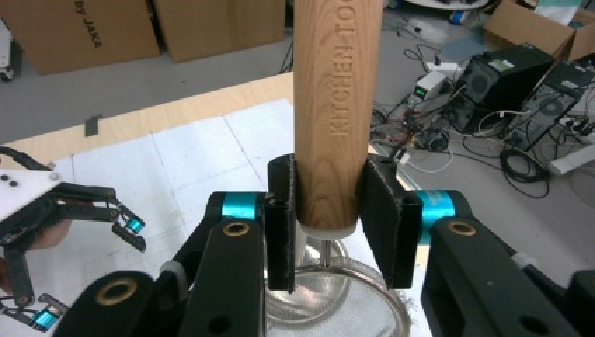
Input: Find the depth of the wooden handle at pixel (338, 106).
Output: 0.09 metres
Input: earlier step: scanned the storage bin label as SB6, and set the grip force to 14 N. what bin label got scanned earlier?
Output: SB6
Input: How much distance separates the camera from the spot at pixel (301, 184)?
Output: 0.10 metres
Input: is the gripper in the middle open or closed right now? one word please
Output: closed
Input: From where this photo was taken, how far away is the spot at pixel (54, 73)?
Output: 1.63 metres
Input: depth from camera for the spot at pixel (574, 152)
Output: 1.43 metres
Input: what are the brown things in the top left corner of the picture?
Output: cardboard boxes
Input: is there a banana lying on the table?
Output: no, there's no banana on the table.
